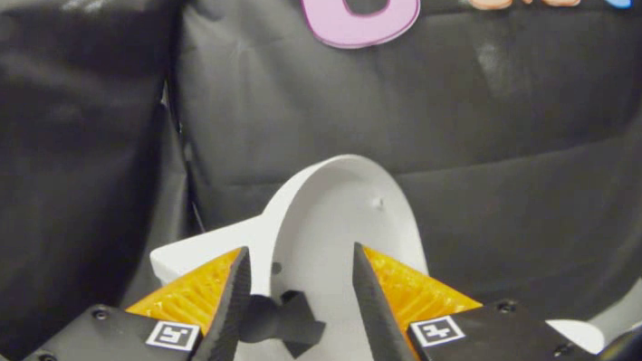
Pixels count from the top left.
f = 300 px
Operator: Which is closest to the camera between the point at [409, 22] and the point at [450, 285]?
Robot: the point at [409, 22]
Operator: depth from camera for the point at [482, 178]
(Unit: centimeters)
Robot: 60 cm
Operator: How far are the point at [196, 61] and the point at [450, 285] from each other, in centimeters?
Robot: 95 cm
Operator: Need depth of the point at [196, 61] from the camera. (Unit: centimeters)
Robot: 68 cm
